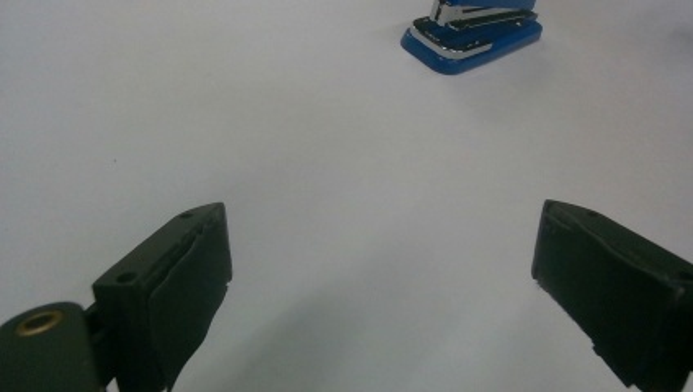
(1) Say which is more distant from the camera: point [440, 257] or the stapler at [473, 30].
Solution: stapler at [473, 30]
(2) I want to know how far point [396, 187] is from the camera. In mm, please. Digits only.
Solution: 190
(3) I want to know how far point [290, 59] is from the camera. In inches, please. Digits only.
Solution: 9.9
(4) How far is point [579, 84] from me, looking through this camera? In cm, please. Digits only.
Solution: 28.0
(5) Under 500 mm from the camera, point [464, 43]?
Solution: Yes.
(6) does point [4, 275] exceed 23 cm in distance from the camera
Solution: No.
